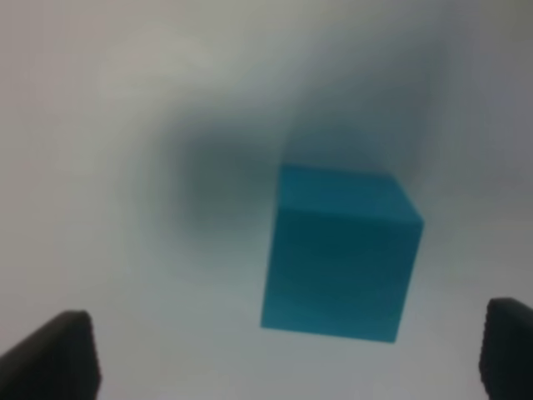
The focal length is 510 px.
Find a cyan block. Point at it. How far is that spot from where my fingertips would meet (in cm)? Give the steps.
Where the fingertips would meet: at (278, 327), depth ≈ 12.0 cm
Cyan block: at (348, 228), depth ≈ 14.2 cm
Forward = object depth - fingertip depth = 14.2 - 12.0 = 2.2 cm
Right of the fingertips ≈ 2.0 cm
Down from the fingertips ≈ -2.2 cm
Straight-line distance = √(forward² + right² + down²) = √(2.2² + 2.0² + (-2.2)²) = 3.7 cm
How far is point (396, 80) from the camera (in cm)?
16.1
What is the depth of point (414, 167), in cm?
17.1
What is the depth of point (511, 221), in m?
0.173
